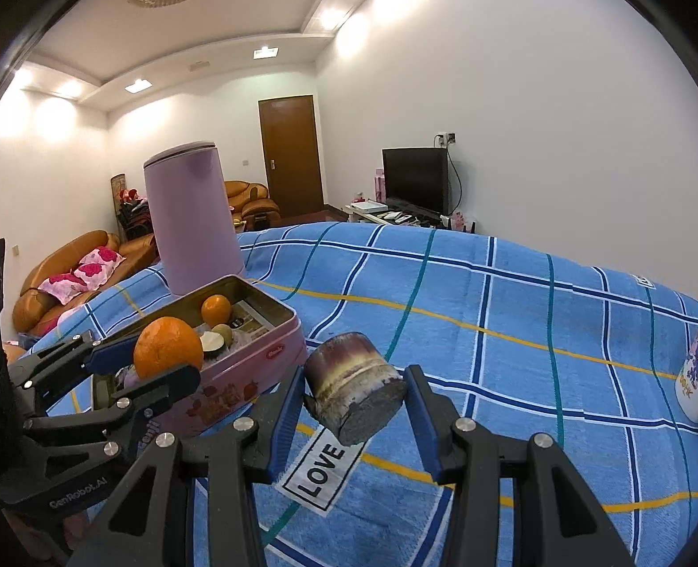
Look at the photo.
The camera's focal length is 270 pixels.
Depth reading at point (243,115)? 3.43 m.
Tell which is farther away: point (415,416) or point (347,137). Point (347,137).
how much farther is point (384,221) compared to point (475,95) 0.72 m.
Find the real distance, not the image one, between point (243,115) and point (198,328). 4.39 m.
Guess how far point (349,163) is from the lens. 3.17 m.
